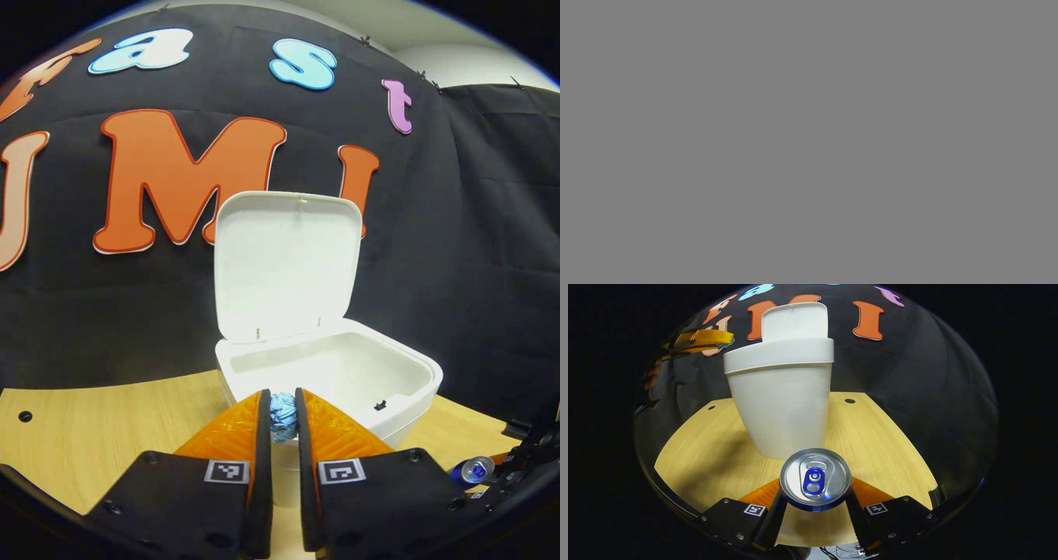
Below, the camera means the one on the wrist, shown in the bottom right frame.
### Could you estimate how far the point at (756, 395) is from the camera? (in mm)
166 mm

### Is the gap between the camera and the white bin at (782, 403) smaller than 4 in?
No

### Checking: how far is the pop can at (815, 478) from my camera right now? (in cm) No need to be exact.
10 cm

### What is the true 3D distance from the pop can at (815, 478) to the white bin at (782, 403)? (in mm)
129 mm

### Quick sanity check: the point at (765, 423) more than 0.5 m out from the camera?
No

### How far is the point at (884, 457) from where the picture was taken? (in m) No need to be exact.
0.27 m

